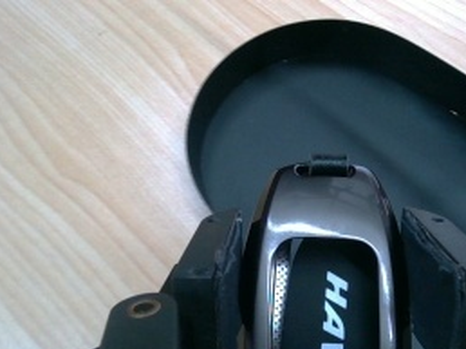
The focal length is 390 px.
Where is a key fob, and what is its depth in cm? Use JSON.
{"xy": [324, 346], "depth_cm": 8.1}
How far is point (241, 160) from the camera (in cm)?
24.0
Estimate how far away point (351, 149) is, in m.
0.240
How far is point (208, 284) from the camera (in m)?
0.069
